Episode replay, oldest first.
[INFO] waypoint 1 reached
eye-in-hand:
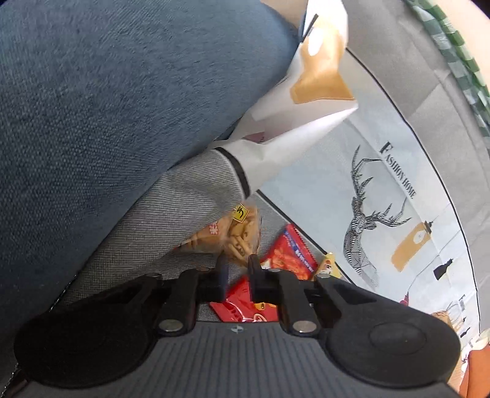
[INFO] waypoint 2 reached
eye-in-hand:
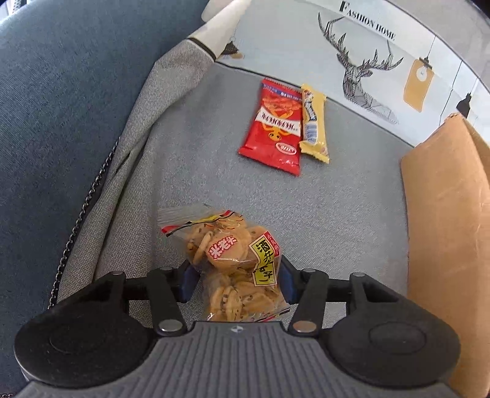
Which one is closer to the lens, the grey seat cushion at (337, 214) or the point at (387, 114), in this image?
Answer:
grey seat cushion at (337, 214)
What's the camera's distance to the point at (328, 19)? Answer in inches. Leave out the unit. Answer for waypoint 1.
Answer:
6.1
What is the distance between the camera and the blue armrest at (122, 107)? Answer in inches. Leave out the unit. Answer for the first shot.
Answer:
2.4
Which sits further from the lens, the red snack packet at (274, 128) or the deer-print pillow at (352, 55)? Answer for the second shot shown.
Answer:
deer-print pillow
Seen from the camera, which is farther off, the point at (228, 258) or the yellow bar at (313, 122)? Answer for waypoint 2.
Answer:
yellow bar at (313, 122)
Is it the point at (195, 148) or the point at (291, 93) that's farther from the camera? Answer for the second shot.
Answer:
point at (291, 93)
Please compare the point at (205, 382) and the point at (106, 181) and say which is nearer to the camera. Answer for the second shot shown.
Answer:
point at (205, 382)
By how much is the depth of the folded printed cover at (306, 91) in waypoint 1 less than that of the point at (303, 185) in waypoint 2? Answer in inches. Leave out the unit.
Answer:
2.6
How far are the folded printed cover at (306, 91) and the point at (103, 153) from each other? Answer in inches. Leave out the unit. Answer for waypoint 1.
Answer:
6.4
